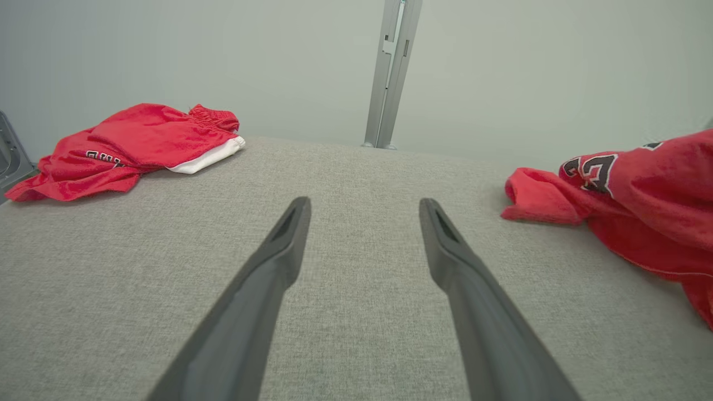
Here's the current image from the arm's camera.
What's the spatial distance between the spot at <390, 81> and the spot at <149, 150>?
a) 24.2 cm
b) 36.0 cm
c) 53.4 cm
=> c
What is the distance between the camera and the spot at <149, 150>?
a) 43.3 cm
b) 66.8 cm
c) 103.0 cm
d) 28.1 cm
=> d
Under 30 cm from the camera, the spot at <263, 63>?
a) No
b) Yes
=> a
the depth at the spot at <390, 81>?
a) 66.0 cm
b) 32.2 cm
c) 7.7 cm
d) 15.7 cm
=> a
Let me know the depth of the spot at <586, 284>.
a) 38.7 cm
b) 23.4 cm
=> b
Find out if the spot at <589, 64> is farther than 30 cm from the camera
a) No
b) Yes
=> b
